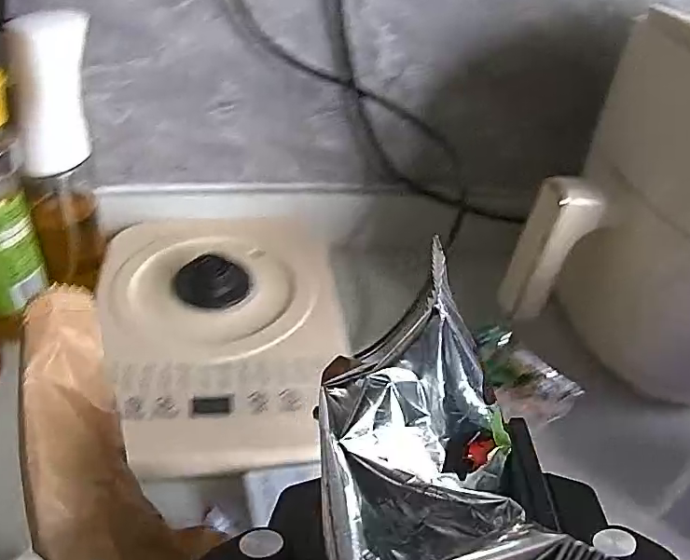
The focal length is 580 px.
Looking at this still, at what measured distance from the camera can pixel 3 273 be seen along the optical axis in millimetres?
333

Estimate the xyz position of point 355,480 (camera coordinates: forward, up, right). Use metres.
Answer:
(0.084, -0.030, 0.001)

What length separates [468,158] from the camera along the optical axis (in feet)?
1.575

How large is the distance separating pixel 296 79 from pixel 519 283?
0.738 ft

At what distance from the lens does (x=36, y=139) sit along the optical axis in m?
0.330

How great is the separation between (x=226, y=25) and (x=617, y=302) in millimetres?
343

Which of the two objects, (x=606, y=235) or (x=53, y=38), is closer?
(x=53, y=38)

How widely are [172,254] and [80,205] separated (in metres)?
0.080

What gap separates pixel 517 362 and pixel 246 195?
0.832 ft

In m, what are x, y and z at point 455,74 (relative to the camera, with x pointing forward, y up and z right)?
(0.429, 0.164, 0.084)

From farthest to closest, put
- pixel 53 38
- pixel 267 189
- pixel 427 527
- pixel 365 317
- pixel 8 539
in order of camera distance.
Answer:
1. pixel 267 189
2. pixel 365 317
3. pixel 53 38
4. pixel 8 539
5. pixel 427 527

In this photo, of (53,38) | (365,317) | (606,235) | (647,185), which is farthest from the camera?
(365,317)

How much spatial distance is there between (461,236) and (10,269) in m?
0.369

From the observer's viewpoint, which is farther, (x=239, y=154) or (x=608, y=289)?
(x=239, y=154)

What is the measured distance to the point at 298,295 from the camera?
394 mm

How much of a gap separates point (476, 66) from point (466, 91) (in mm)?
23

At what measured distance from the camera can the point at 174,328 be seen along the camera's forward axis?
358 millimetres

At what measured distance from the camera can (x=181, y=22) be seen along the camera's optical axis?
372mm

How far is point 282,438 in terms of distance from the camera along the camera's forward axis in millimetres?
299

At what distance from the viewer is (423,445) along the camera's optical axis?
0.318 feet

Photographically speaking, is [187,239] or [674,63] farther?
[187,239]

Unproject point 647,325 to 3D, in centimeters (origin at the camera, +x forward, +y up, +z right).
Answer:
(35.0, -3.1, 20.4)

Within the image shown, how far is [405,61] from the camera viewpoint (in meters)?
0.418
